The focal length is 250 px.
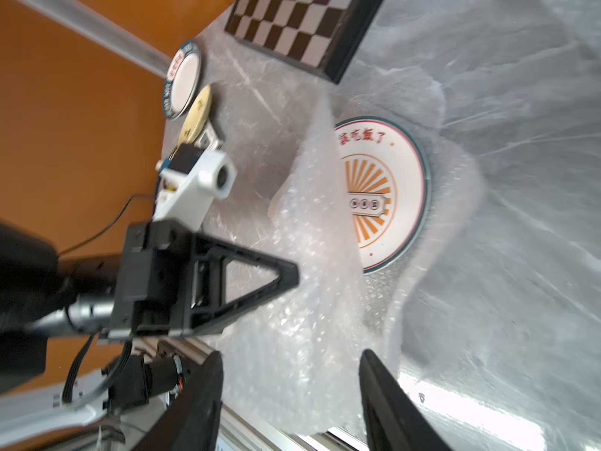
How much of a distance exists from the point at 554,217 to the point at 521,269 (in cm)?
4.6

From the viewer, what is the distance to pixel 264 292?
179 mm

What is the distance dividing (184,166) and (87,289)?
109mm

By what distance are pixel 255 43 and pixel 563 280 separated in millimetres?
504

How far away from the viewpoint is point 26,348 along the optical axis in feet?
0.593

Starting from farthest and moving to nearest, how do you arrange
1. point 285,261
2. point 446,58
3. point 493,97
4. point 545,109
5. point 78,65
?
point 78,65 > point 446,58 > point 493,97 > point 545,109 > point 285,261

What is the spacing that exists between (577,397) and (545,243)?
10.7cm

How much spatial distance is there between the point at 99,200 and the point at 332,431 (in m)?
0.758

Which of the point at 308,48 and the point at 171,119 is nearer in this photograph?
the point at 308,48

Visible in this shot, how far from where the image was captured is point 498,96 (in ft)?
0.806

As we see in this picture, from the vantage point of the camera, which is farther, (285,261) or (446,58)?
(446,58)

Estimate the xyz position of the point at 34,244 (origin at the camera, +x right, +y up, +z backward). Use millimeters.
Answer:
(-165, -11, -151)

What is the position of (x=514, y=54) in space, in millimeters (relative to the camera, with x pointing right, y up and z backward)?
(200, 150, -241)

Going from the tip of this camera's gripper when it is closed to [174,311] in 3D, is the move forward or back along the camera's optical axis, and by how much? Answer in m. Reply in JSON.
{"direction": "forward", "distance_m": 0.066}

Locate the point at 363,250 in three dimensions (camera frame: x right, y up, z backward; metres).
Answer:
(0.076, -0.028, -0.315)

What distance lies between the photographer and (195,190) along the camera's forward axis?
0.208 metres

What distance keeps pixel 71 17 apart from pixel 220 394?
37.87 inches

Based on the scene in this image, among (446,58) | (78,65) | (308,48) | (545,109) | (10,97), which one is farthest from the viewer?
(78,65)

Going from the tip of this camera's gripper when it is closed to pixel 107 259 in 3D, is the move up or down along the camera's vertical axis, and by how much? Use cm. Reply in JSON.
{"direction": "up", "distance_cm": 2.6}

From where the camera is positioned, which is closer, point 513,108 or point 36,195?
point 513,108

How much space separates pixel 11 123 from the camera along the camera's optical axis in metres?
0.551

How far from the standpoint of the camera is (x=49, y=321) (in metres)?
0.175

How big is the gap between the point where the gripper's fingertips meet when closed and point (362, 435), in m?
0.274

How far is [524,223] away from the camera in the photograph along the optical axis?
22.6cm

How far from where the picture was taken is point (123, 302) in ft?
0.466

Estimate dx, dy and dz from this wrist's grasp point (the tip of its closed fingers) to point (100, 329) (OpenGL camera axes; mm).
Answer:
(-141, -20, -81)

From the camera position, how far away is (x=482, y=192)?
246mm
